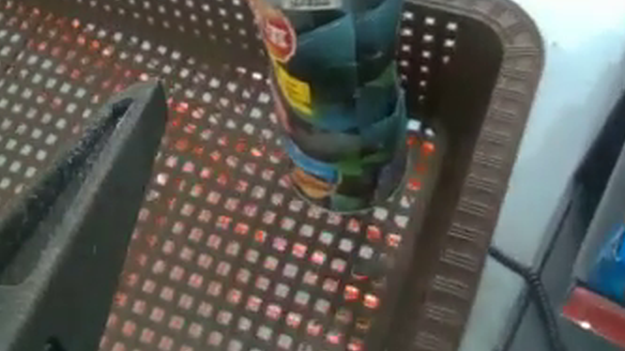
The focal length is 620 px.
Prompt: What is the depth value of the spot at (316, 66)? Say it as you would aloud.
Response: twenty centimetres

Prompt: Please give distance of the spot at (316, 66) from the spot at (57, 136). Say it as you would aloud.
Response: twenty-four centimetres

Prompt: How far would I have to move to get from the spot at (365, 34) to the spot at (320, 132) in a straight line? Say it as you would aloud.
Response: six centimetres

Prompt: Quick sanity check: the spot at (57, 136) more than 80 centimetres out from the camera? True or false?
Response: false

